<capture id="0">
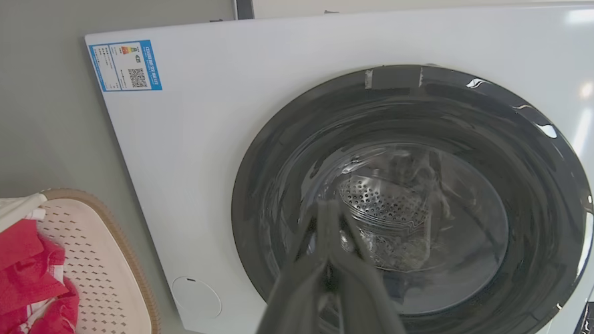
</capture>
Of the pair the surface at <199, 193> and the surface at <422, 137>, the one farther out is the surface at <199, 193>.
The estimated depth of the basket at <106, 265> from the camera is 44.6 centimetres.
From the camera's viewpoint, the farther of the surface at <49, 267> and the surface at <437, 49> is the surface at <49, 267>.
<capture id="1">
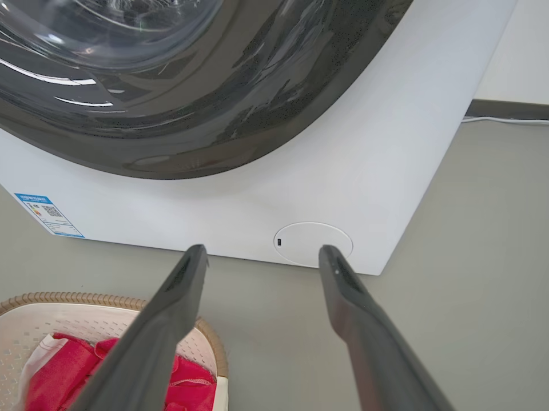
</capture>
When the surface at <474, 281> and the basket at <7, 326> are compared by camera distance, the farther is the surface at <474, 281>.
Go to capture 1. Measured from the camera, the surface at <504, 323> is 37.8 centimetres away.
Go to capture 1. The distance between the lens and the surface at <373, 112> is 25.1 centimetres.
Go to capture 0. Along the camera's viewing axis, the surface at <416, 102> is 37.5 centimetres out.
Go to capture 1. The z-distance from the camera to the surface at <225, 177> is 32.4 centimetres.
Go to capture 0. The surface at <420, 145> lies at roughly 41.0 centimetres from the camera.
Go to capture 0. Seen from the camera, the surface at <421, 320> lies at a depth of 49.5 centimetres.
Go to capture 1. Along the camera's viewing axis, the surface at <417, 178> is 29.6 centimetres out.
